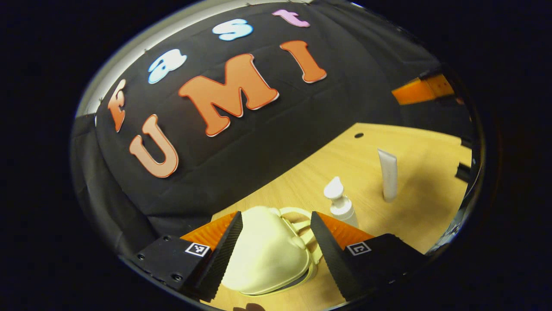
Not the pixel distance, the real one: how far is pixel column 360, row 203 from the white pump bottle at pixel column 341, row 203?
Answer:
roughly 187 mm
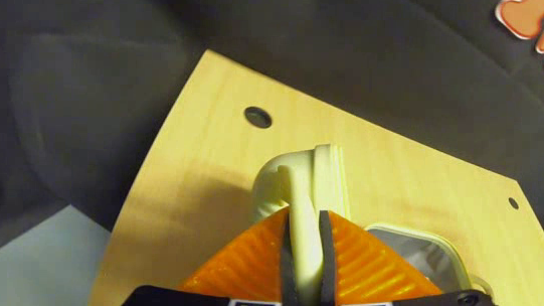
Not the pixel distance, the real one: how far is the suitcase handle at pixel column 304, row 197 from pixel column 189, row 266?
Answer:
roughly 264 mm
